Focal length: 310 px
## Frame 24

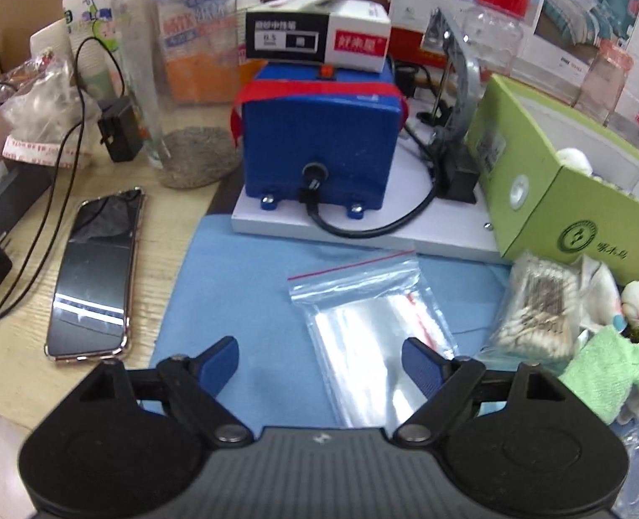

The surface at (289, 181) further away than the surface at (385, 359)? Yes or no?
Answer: Yes.
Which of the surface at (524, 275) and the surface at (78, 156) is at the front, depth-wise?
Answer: Measured from the camera, the closer of the surface at (524, 275) and the surface at (78, 156) is the surface at (524, 275).
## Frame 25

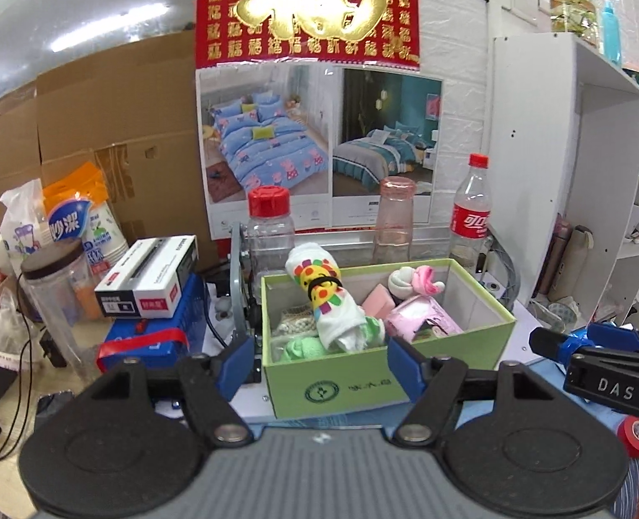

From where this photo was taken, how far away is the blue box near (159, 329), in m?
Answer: In this image, the depth of the blue box near (159, 329) is roughly 0.306 metres.
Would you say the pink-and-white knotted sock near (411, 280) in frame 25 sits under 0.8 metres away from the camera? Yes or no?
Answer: Yes.
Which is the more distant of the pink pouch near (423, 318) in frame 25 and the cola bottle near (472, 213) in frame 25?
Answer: For the pink pouch near (423, 318) in frame 25 versus the cola bottle near (472, 213) in frame 25, the deeper object is the cola bottle.
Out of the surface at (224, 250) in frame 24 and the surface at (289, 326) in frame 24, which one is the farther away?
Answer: Between the surface at (224, 250) in frame 24 and the surface at (289, 326) in frame 24, the greater distance from the camera belongs to the surface at (224, 250) in frame 24.
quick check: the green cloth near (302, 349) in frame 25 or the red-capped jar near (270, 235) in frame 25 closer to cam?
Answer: Looking at the green cloth near (302, 349) in frame 25 and the red-capped jar near (270, 235) in frame 25, what sits nearer the lens is the green cloth.
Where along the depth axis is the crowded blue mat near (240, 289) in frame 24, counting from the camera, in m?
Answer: The z-distance from the camera to the crowded blue mat near (240, 289) in frame 24 is 0.187 metres.
